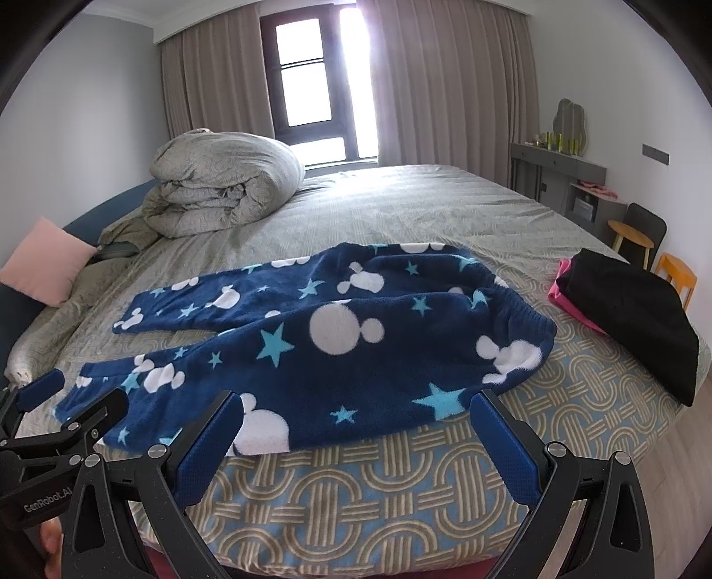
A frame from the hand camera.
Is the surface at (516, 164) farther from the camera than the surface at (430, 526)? yes
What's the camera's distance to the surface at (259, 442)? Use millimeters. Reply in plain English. Measured from the camera, the surface at (259, 442) is 233 mm away.
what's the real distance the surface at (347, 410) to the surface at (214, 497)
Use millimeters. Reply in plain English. Going straight from the surface at (347, 410) to the surface at (214, 497) covers 164 mm.
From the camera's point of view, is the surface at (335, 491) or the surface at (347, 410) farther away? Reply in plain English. Given the surface at (347, 410) and the surface at (335, 491), the farther one from the lens is the surface at (347, 410).
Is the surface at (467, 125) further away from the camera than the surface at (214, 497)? yes
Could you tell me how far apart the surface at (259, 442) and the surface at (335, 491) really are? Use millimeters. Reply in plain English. The actual distance between the surface at (259, 442) and the surface at (335, 491) is close to 88 mm.
